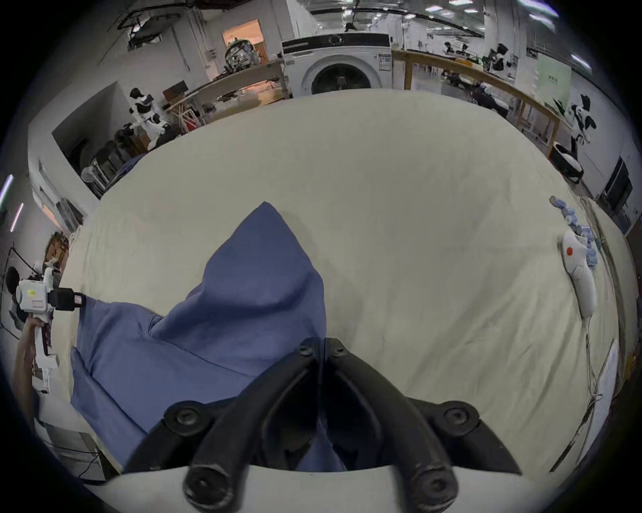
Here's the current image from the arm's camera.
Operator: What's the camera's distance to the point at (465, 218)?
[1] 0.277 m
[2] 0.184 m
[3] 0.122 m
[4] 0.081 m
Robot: 2
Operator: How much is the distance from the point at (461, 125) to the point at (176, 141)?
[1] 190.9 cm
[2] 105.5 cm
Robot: 2
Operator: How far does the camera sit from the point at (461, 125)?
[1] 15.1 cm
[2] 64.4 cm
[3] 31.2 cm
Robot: 3
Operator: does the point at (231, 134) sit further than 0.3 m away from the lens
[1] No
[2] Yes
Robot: 2
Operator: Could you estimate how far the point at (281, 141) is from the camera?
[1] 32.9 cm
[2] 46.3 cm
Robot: 1
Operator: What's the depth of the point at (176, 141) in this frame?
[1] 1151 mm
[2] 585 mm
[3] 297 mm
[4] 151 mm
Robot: 2
